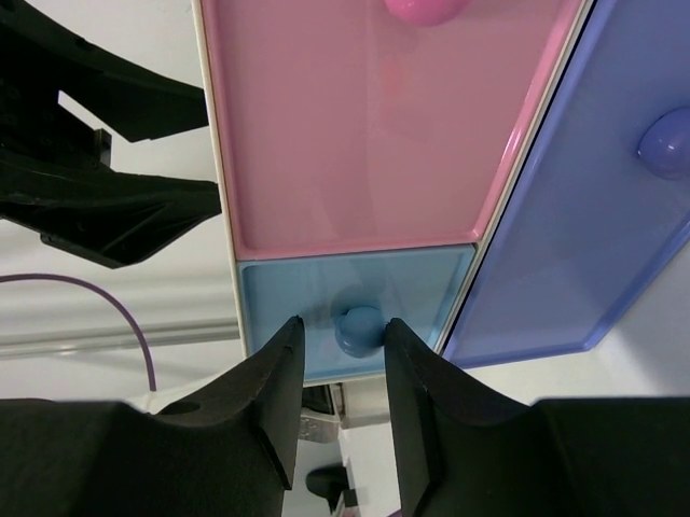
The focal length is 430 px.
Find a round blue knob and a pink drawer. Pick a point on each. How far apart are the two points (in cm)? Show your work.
Round blue knob: at (664, 145), depth ≈ 10.8 cm
Pink drawer: at (372, 128), depth ≈ 10.1 cm
Offset in the image plane ≈ 7.6 cm
Depth offset = 10.8 − 10.1 = 0.7 cm
Total distance = √(offset in the image plane² + depth offset²) = √(7.6² + 0.7²) = 7.6 cm
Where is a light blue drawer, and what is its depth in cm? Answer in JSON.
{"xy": [413, 285], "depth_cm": 14.3}
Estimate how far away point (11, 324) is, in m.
0.74
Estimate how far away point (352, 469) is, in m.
0.82
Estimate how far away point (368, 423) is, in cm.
41.6
